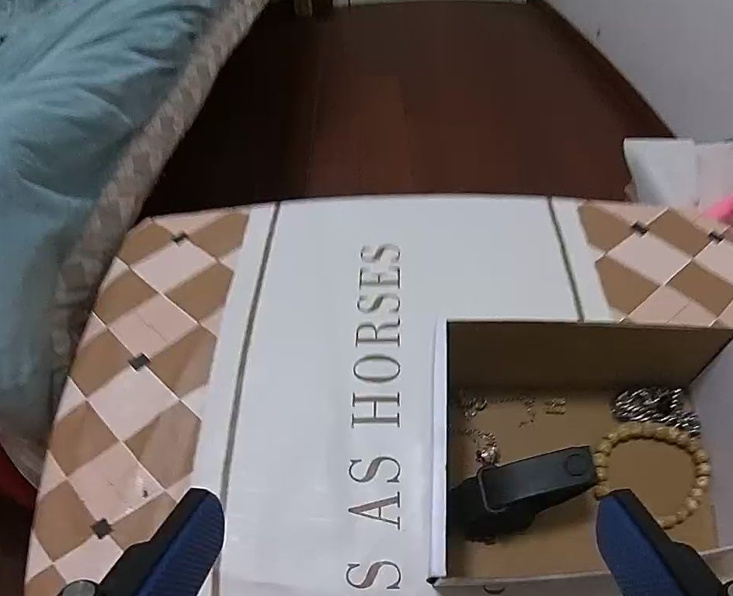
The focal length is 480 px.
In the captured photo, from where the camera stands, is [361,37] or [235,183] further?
[361,37]

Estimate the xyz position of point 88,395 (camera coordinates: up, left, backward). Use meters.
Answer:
(-0.064, 0.204, -0.300)

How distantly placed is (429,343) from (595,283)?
0.13 meters

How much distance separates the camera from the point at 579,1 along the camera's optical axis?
1.47 meters

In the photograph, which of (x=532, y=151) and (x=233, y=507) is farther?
(x=532, y=151)

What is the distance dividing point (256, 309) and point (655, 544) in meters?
0.29

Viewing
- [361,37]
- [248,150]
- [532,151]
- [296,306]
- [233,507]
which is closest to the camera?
[233,507]

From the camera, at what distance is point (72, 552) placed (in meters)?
0.23

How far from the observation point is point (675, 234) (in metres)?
0.34

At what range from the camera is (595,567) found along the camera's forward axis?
0.20 metres

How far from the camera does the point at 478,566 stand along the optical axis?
0.21 metres

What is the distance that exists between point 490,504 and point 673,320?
0.691 ft

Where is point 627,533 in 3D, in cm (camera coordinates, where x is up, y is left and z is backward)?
(-5.1, -5.7, -8.4)

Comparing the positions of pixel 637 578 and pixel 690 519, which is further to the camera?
pixel 690 519

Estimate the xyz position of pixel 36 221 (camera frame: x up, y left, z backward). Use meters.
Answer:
(0.071, 0.274, -0.323)

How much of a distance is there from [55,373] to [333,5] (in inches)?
87.83

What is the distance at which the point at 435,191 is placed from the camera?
1065 millimetres

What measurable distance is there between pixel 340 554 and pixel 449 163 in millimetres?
1037

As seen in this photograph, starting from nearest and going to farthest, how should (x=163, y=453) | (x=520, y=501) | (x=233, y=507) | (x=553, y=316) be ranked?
(x=520, y=501), (x=233, y=507), (x=163, y=453), (x=553, y=316)

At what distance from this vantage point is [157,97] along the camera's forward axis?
0.54 m

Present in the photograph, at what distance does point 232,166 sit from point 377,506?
3.689 ft

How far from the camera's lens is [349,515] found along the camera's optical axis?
238 millimetres

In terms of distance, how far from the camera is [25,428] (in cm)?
31.1
